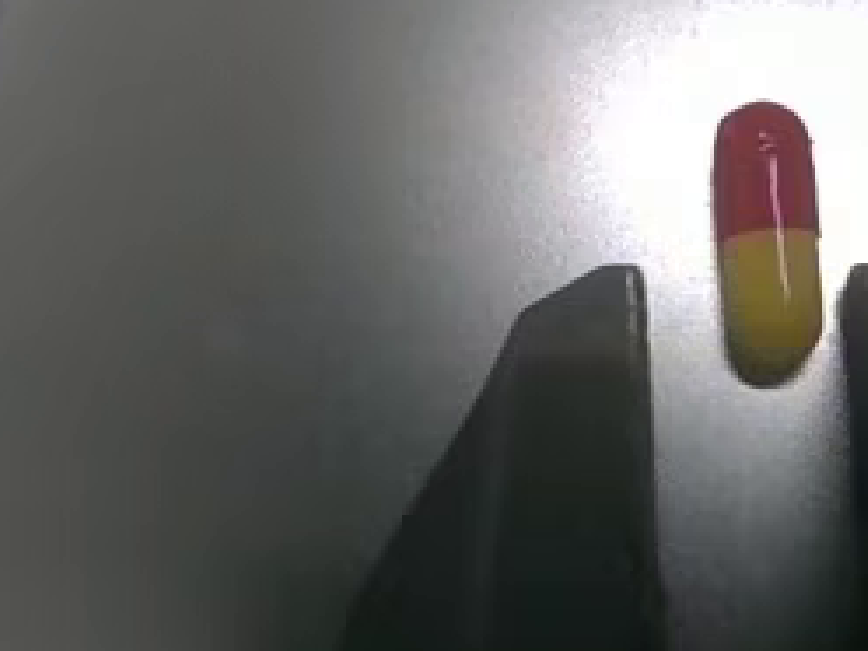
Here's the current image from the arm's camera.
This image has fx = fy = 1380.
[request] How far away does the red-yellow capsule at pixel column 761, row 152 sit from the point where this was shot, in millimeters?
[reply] Approx. 104 millimeters
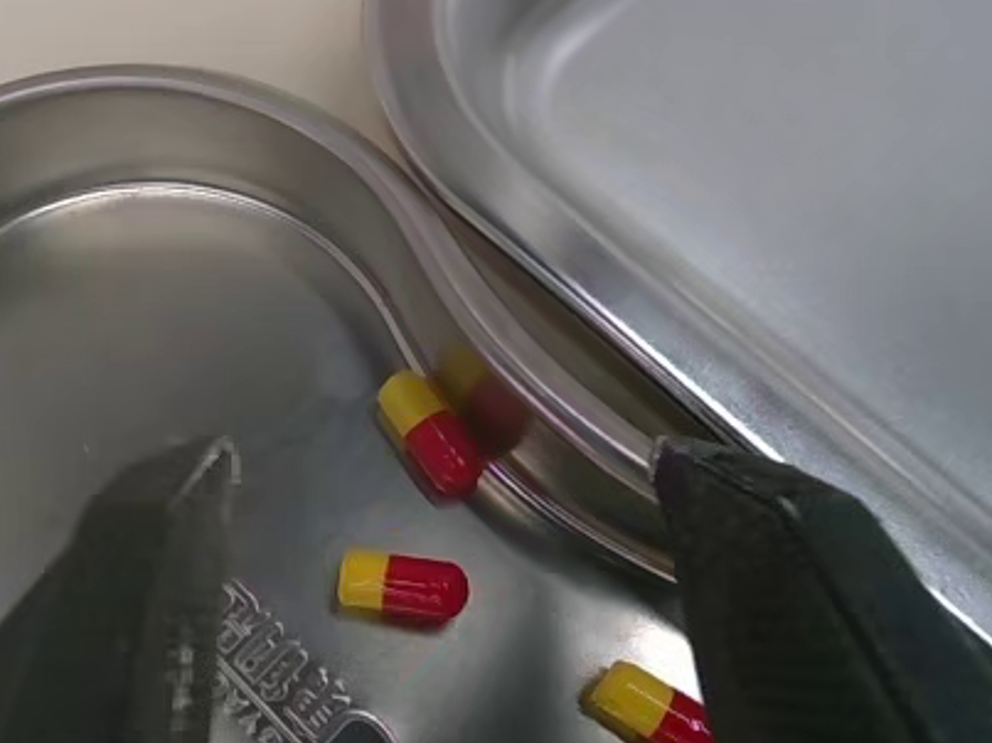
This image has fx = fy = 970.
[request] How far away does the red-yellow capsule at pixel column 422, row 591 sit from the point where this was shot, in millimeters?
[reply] Approx. 128 millimeters
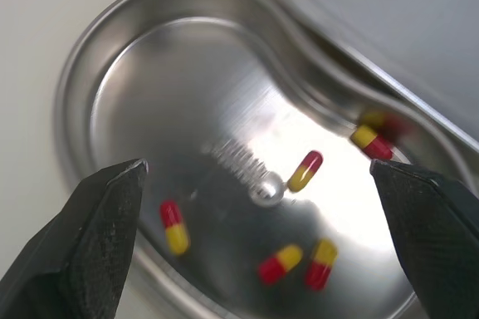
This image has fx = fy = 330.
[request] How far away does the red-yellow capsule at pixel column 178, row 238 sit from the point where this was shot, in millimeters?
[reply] Approx. 138 millimeters
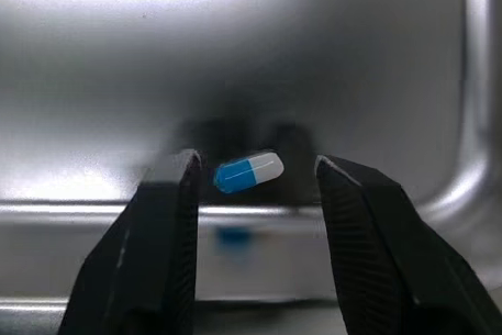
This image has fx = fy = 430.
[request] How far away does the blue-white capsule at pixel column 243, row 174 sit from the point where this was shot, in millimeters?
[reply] Approx. 118 millimeters
